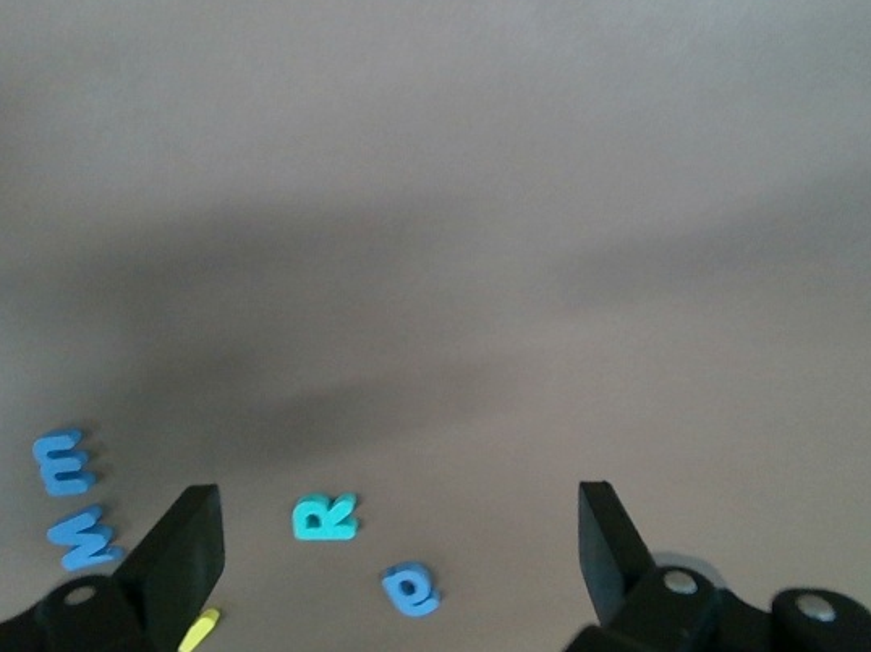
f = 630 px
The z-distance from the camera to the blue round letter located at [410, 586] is 14.3 inches.
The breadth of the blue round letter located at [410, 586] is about 1.1 inches.
